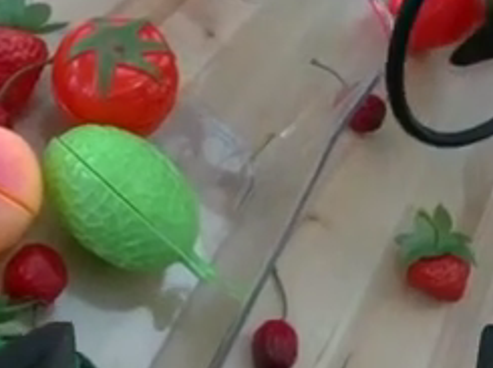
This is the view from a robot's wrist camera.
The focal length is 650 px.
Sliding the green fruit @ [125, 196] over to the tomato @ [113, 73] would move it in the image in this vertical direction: up.
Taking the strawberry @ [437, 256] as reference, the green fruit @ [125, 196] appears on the left side in the photo.
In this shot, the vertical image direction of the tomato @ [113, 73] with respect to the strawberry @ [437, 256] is up.
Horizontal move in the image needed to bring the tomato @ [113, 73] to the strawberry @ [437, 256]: right.
